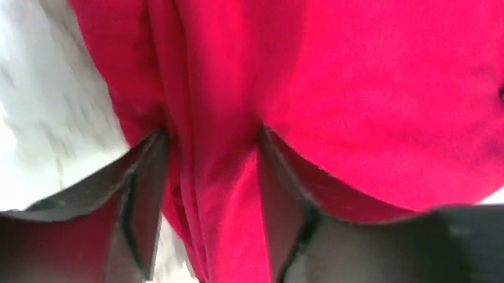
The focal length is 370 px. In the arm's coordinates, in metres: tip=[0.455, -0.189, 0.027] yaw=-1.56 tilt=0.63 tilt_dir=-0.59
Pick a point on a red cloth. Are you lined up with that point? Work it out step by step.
Red cloth: pixel (323, 3)
Going straight down, the gripper lands at: (210, 135)
Error right in the picture ≈ 0.045 m
Error up in the picture ≈ 0.052 m
Picture right, in the arm's axes = (cos(yaw), sin(yaw)) = (cos(-1.56), sin(-1.56)) = (0.011, -1.000)
Picture up, in the arm's axes = (-sin(yaw), cos(yaw)) = (1.000, 0.011)
Move = error right · picture right + error up · picture up = 0.045 · (0.011, -1.000) + 0.052 · (1.000, 0.011) = (0.052, -0.044) m
New position = tip + move = (0.455, -0.189) + (0.052, -0.044) = (0.507, -0.233) m
Distance to move = √(0.052² + (-0.044)²) = 0.068 m
Lined up (within 0.02 m)? 0.068 ≥ 0.02, so no
